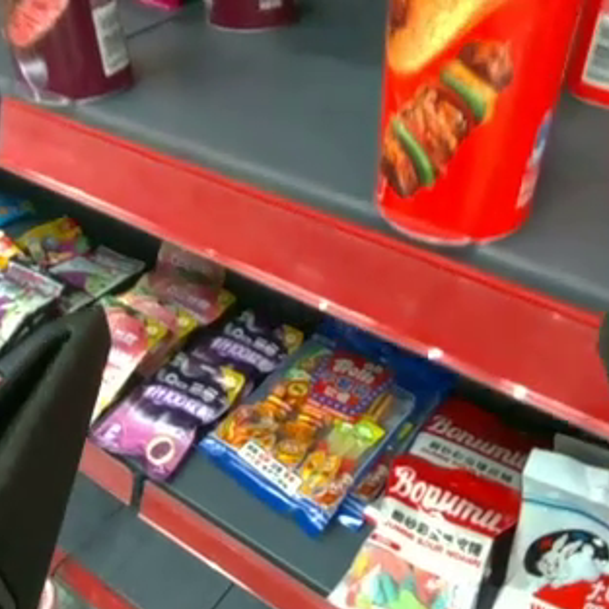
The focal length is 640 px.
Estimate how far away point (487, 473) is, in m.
0.646
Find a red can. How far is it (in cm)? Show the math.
Pixel: (469, 117)
Edges: (379, 113), (546, 125)
Apparent size = sqrt((546 - 379)^2 + (125 - 113)^2) = 167 px
True size ≈ 5.8 cm
Depth = focal length * true size / apparent size = 640 * 5.8 / 167 = 22.2 cm
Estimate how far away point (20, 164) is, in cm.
37.2
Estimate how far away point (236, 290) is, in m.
0.886
